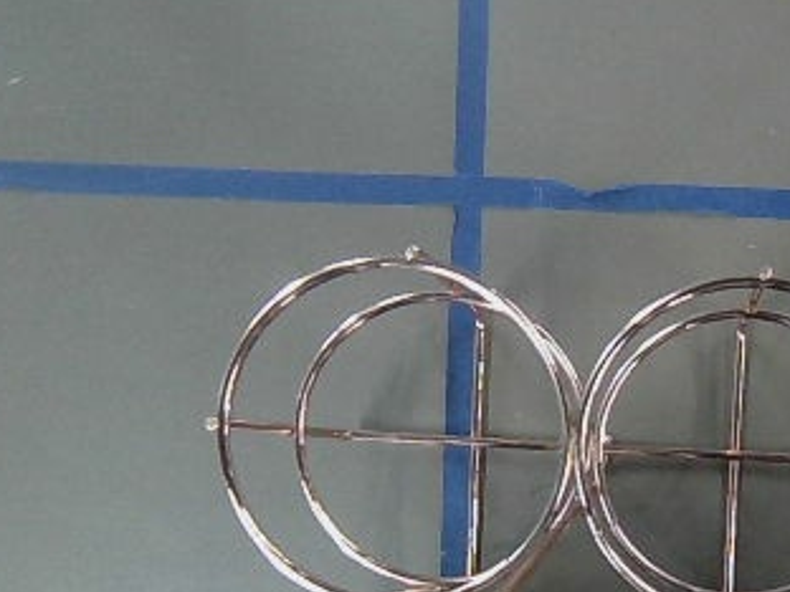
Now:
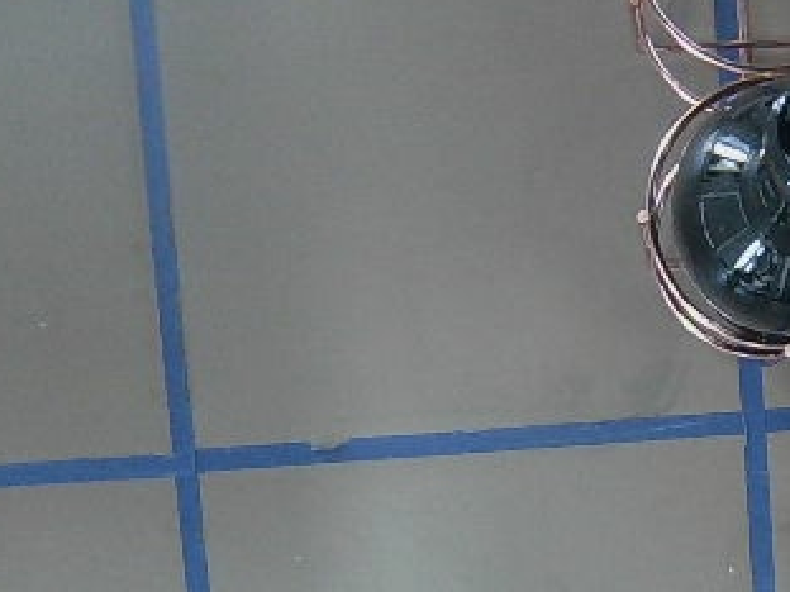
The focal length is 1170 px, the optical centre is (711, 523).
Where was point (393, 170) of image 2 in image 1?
[42, 541]
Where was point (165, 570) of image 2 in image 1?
out of view
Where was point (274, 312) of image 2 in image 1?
out of view
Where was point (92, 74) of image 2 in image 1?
out of view
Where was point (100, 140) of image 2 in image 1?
out of view
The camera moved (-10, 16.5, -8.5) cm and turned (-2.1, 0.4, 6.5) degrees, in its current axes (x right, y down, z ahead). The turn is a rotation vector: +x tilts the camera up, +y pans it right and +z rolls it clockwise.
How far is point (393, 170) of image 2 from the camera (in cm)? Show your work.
Match in image 1: (42, 541)
Lens distortion: small
Without the rotation = (42, 541) rotated by (2.1, -0.4, -6.5) degrees = (36, 575)
Parallax in y = 575 - 170 = 405 px
Pixels from centre = 575 - 523 = 52 px
Depth = (focal length × move down - pixels from centre × move ahead) / parallax = (1170 × 16.5 - 52 × (-8.5)) / 405 = (19305 - (-442)) / 405 = 19747 / 405 = 48.8 cm
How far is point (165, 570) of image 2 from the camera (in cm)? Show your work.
Match in image 1: out of view, so can't triangulate
Estimated depth ≈ 50.3 cm
